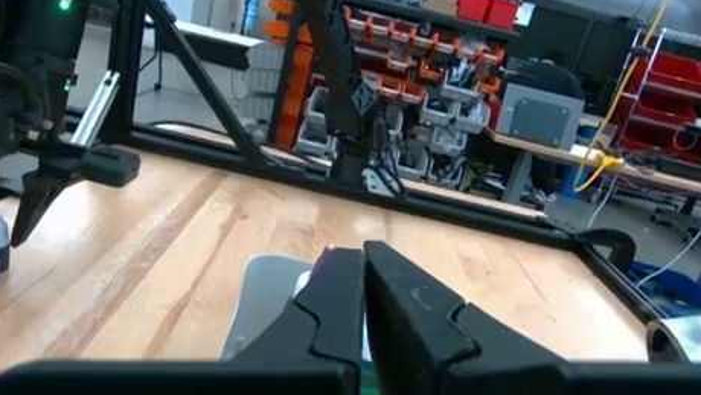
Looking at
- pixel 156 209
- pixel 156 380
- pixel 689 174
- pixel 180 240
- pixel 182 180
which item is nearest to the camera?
pixel 156 380

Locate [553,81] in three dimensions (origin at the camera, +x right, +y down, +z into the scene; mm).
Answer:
(949, -545, 2376)

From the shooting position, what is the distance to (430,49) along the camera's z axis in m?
2.214

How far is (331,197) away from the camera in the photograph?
745 millimetres

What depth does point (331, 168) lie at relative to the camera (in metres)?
0.763

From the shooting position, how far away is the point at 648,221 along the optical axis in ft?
12.418

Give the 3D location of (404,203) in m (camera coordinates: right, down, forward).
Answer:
(0.081, 0.009, 0.764)

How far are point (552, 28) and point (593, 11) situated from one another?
1.584 ft

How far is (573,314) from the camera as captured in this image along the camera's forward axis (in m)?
0.580

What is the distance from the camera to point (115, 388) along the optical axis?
0.118ft

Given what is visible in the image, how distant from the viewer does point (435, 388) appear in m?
0.065

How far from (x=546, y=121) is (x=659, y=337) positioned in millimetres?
2098

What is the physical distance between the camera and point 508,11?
2.176 meters

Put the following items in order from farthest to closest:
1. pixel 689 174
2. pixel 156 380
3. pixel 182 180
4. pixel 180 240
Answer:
pixel 689 174 → pixel 182 180 → pixel 180 240 → pixel 156 380

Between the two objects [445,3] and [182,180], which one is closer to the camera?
[182,180]

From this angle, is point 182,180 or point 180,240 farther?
point 182,180

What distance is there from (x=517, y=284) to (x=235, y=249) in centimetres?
34.1

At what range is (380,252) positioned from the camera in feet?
0.330

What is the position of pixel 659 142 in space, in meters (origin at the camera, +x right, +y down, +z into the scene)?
(2.185, -0.395, 3.666)

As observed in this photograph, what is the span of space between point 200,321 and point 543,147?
2.169 m

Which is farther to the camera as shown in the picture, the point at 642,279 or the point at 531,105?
the point at 642,279

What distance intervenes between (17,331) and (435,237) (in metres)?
0.508

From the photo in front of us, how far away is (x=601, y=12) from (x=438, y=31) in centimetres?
304.2
